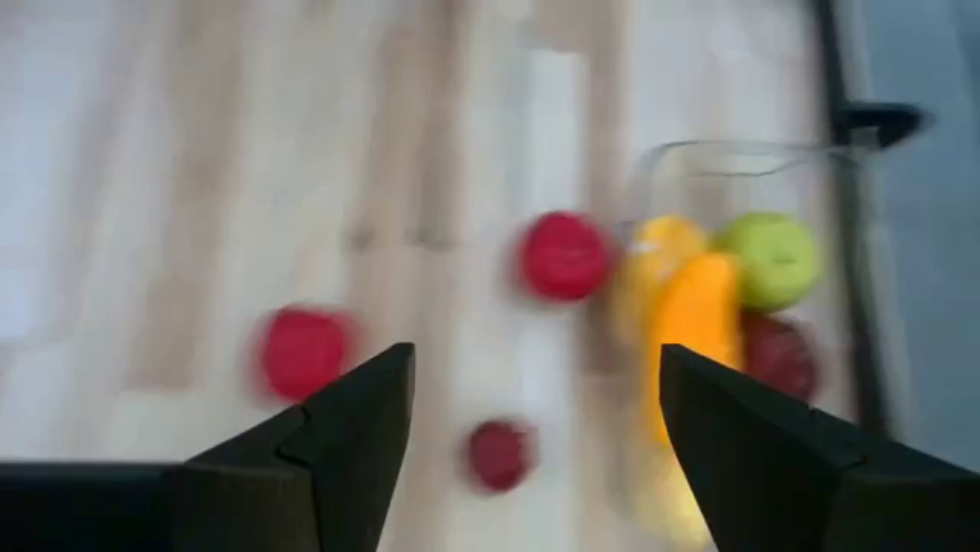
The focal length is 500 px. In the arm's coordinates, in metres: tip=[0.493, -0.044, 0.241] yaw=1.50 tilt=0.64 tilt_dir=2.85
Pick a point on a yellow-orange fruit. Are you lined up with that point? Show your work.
Yellow-orange fruit: pixel (689, 308)
Spot straight below the gripper: (447, 398)
Offset right in the image ≈ 0.120 m
Offset up in the image ≈ 0.044 m
Image right, in the arm's axes = (cos(yaw), sin(yaw)) = (cos(1.50), sin(1.50)) = (0.071, 0.997)
Image up, in the arm's axes = (-sin(yaw), cos(yaw)) = (-0.997, 0.071)
Move = offset right × image right + offset up × image up = 0.120 × (0.071, 0.997) + 0.044 × (-0.997, 0.071) = (-0.035, 0.123) m
Goal = tip + move = (0.493, -0.044) + (-0.035, 0.123) = (0.458, 0.079) m
Distance to move = √((-0.035)² + 0.123²) = 0.128 m
Lined up (within 0.02 m)? 0.128 ≥ 0.02, so no
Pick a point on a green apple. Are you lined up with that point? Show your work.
Green apple: pixel (774, 259)
Spot straight below the gripper: (447, 398)
Offset right in the image ≈ 0.211 m
Offset up in the image ≈ 0.089 m
Image right, in the arm's axes = (cos(yaw), sin(yaw)) = (cos(1.50), sin(1.50)) = (0.071, 0.997)
Image up, in the arm's axes = (-sin(yaw), cos(yaw)) = (-0.997, 0.071)
Move = offset right × image right + offset up × image up = 0.211 × (0.071, 0.997) + 0.089 × (-0.997, 0.071) = (-0.074, 0.217) m
Goal = tip + move = (0.493, -0.044) + (-0.074, 0.217) = (0.419, 0.173) m
Distance to move = √((-0.074)² + 0.217²) = 0.229 m
Lined up (within 0.02 m)? 0.229 ≥ 0.02, so no
